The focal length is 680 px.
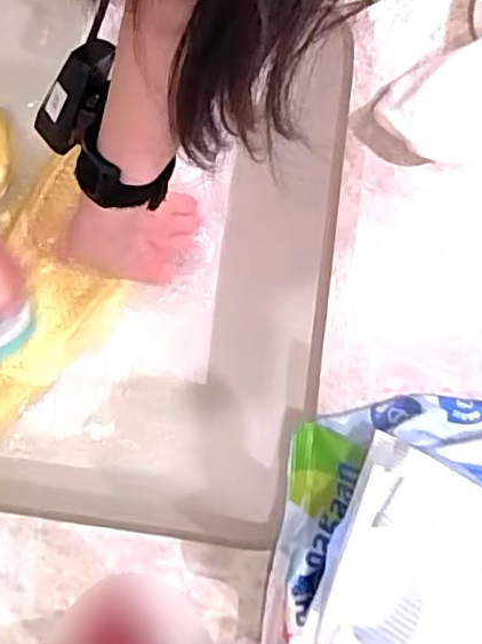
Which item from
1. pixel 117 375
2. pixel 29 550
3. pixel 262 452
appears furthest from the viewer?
pixel 117 375

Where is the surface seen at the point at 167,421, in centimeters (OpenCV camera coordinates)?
(-5.5, 6.7, 52.3)

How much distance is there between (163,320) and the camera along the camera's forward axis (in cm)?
53.5

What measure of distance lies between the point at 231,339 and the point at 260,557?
0.151 m

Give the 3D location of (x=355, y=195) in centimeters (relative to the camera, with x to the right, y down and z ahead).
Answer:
(6.6, -7.5, 40.1)

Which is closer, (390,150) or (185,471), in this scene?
(390,150)

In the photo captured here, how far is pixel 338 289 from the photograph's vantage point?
1.334 ft

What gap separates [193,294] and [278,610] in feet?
0.710

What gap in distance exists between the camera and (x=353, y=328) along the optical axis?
405 mm

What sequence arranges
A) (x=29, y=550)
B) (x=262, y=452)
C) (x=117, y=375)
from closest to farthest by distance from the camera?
(x=29, y=550) → (x=262, y=452) → (x=117, y=375)

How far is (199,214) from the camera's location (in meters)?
0.513

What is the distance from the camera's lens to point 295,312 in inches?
18.38

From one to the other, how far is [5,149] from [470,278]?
1.052ft

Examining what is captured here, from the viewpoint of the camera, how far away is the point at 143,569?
0.393 m

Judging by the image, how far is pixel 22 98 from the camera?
483 mm

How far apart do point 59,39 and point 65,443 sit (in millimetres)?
293

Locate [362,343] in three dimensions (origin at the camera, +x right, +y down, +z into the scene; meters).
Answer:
(0.066, 0.008, 0.405)

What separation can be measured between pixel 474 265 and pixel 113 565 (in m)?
0.257

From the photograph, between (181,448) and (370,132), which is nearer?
(370,132)

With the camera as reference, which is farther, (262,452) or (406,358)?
(262,452)

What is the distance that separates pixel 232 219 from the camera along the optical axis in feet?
1.693

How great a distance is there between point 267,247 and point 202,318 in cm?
7.7

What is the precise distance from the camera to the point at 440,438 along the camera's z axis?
39.6 centimetres
